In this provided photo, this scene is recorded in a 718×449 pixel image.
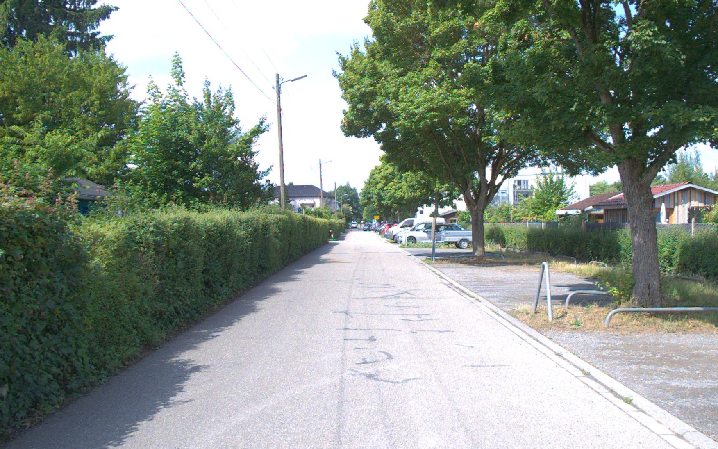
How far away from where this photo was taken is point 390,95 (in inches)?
846

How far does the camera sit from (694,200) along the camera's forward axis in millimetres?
28034

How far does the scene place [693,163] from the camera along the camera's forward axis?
61594 mm

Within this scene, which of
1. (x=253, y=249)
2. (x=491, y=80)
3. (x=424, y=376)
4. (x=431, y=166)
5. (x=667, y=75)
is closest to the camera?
(x=424, y=376)

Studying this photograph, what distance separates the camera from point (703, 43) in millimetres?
9395

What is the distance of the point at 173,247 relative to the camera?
936 centimetres

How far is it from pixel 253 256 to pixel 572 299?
24.9 ft

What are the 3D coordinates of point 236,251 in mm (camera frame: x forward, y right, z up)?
(13838, -2547, -527)

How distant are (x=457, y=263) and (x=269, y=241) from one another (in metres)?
8.17

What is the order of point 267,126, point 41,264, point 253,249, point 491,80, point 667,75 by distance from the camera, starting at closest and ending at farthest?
1. point 41,264
2. point 667,75
3. point 491,80
4. point 253,249
5. point 267,126

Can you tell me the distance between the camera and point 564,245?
2957 cm

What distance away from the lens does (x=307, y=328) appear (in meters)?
9.57

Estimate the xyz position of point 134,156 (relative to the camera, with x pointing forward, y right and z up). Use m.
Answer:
(21.55, -7.29, 2.12)

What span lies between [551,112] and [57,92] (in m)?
19.5

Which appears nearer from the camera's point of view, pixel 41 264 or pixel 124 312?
pixel 41 264

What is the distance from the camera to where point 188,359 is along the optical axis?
7.27 meters

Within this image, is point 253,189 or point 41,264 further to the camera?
point 253,189

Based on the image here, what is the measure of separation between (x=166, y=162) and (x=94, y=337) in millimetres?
16207

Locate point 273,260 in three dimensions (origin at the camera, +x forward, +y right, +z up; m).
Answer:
(19.60, -2.51, -1.00)

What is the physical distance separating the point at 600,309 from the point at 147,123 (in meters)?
16.5

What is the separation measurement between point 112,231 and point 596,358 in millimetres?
5745

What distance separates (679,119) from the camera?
28.2 ft
